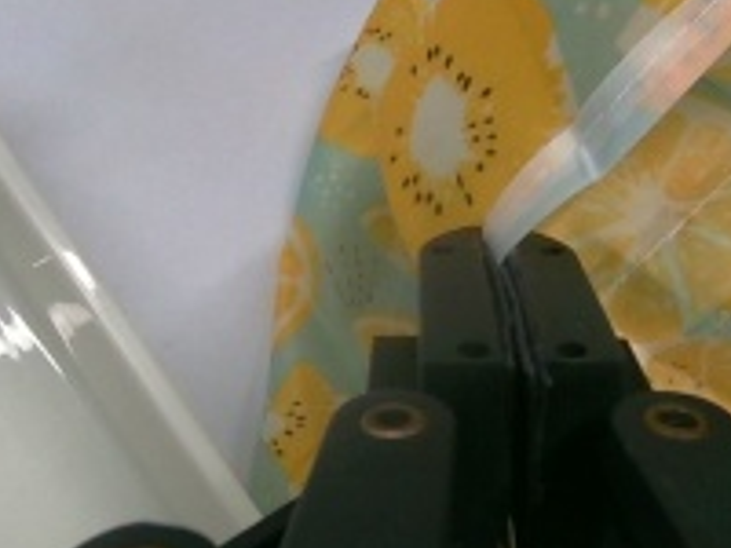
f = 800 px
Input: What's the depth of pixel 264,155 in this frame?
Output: Roughly 22.5 cm from the viewpoint.
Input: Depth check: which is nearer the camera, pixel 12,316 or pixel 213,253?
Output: Pixel 12,316 sits closer.
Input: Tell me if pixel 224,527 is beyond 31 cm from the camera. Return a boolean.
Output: False
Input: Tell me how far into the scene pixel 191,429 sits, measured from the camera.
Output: 15.8 cm from the camera.
